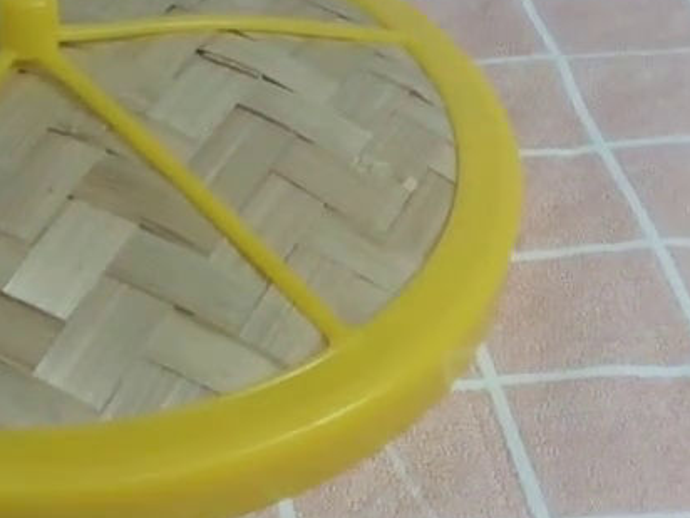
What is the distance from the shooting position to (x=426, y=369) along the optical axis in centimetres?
28.9

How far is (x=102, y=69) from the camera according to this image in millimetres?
328

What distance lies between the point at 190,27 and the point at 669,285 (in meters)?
0.12

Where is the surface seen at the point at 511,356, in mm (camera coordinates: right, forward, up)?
(34, 318, -20)

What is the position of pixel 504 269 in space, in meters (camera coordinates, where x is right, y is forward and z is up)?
(0.032, 0.312, -0.002)

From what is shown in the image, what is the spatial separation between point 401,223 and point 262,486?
2.69 inches

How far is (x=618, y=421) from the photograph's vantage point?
30.5 centimetres

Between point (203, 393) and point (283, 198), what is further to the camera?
point (283, 198)

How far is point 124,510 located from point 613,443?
0.322ft

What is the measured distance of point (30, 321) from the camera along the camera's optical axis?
11.00 inches

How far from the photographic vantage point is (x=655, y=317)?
33.1 cm

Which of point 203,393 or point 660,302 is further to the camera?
point 660,302

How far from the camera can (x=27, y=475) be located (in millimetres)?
258

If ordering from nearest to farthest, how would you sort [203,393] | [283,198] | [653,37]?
[203,393]
[283,198]
[653,37]

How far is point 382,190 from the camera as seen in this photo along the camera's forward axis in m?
0.32

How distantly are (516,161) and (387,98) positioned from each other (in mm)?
33

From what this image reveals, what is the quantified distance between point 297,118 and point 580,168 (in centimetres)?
7.8

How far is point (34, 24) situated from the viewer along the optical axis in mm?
320

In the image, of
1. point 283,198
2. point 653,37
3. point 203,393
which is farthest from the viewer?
point 653,37

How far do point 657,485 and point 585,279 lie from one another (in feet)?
0.20

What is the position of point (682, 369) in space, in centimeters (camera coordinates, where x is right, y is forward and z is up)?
(6.8, 31.8, -2.3)

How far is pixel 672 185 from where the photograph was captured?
1.205ft
